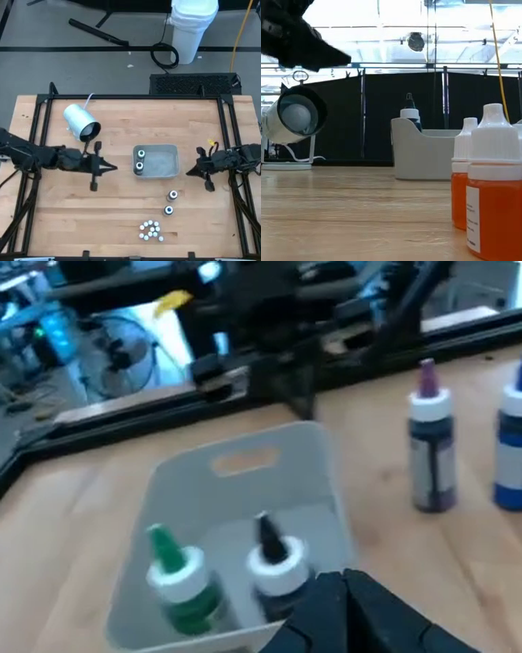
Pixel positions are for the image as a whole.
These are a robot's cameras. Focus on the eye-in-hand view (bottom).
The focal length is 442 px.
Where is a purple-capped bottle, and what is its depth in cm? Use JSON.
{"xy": [430, 453], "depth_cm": 32.1}
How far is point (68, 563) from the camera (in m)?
0.412
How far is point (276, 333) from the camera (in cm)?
39.5
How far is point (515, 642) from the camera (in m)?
0.254
